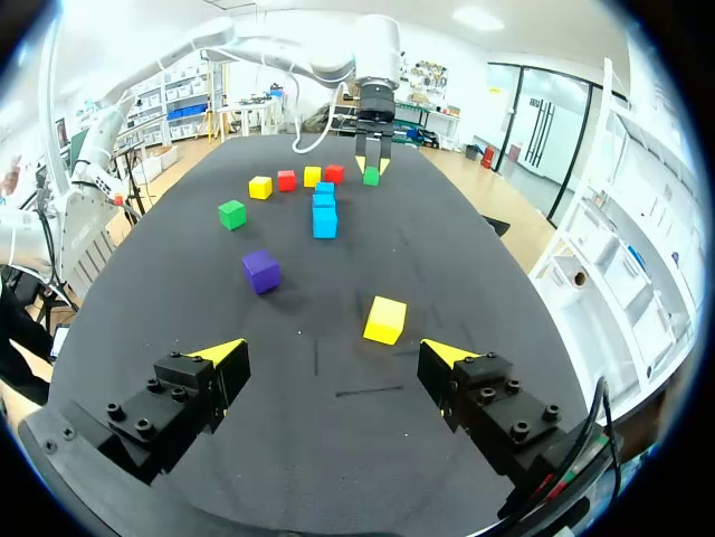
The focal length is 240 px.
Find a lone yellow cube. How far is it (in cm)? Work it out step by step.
Location: (383, 318)
Opposite edges: (367, 316), (404, 326)
Size in pixels = sqrt((404 - 367)^2 + (326 - 316)^2) = 38 px
True size ≈ 3.3 cm
Distance from the camera = focal length * true size / size in pixels = 240 * 3.3 / 38 = 20.8 cm
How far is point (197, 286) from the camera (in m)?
0.231
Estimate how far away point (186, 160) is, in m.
2.468
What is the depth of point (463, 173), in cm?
297.8
